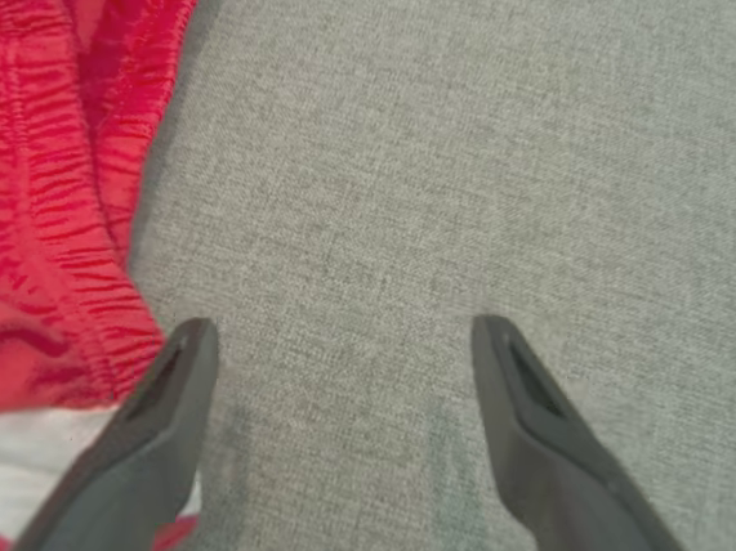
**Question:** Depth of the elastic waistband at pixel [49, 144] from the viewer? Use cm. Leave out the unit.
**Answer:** 13.9

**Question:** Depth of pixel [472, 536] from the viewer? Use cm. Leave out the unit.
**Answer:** 14.3

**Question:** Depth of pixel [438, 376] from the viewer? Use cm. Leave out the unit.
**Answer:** 15.4

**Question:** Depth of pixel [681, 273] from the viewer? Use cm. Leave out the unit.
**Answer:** 17.2

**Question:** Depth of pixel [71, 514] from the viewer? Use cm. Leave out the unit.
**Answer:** 6.5

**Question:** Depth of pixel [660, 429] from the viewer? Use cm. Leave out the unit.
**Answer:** 15.6

